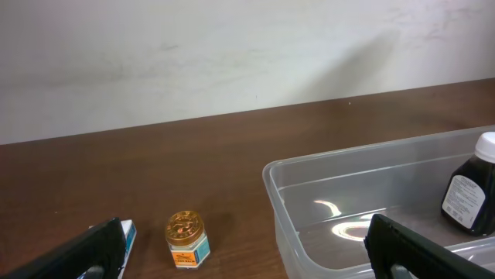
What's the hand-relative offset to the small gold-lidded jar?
Left by 0.060 m, down by 0.121 m, forward by 0.108 m
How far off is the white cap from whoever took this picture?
Approximately 0.249 m
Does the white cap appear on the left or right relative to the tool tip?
Right
